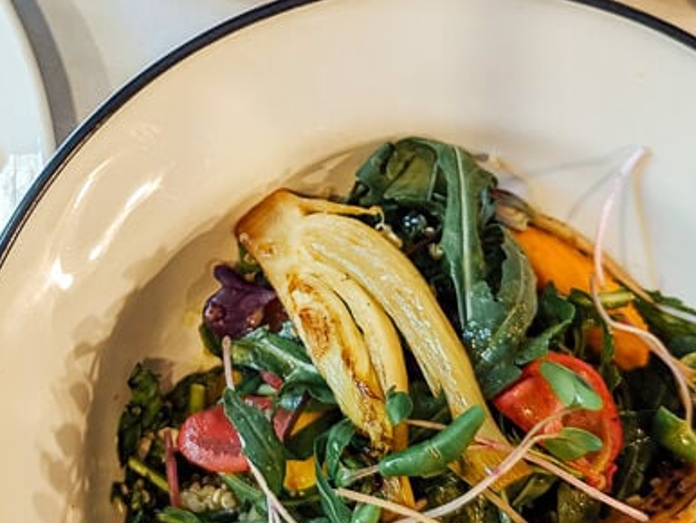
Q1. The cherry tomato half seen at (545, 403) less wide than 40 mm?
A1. Yep.

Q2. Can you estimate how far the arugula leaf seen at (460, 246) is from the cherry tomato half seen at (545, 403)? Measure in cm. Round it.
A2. 4 cm.

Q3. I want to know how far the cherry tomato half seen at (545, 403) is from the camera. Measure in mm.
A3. 389 mm.

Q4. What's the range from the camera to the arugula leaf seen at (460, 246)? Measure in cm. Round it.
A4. 40 cm.

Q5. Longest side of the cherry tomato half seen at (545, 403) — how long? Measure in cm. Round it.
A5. 3 cm.

